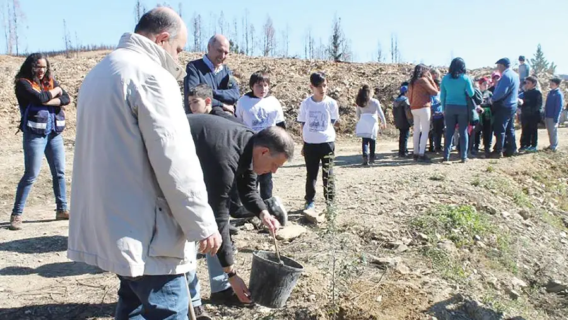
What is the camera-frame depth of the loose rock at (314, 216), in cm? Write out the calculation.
Edges: (303, 216), (325, 216)
Real size across the line of sight ~ 25.7 cm
Size in the image = 325 - 303 = 22 px
Focal length ~ 520 px
Distance = focal length * real size / size in the image = 520 * 25.7 / 22 = 607.5 cm
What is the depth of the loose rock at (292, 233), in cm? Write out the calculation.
Edges: (277, 238), (302, 226)
Real size across the line of sight ~ 30.3 cm
Size in the image = sqrt((302 - 277)**2 + (238 - 226)**2) = 28 px
Distance = focal length * real size / size in the image = 520 * 30.3 / 28 = 562.7 cm
